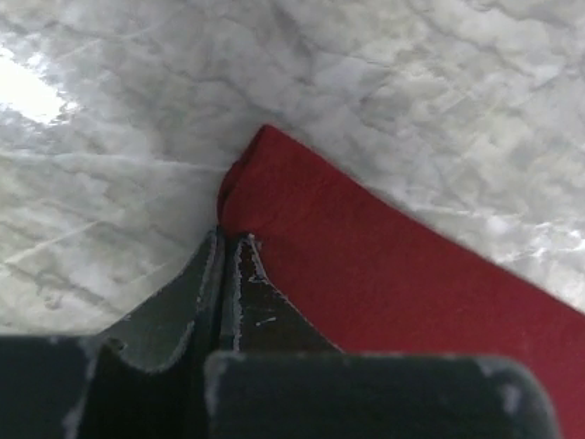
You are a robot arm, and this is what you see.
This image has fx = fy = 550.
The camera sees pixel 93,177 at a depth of 135 mm.
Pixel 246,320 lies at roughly 87 mm from the camera.
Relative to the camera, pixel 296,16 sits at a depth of 124 mm.
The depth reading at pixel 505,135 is 154 mm.
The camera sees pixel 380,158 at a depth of 149 mm.
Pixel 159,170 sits 137 mm from the camera.
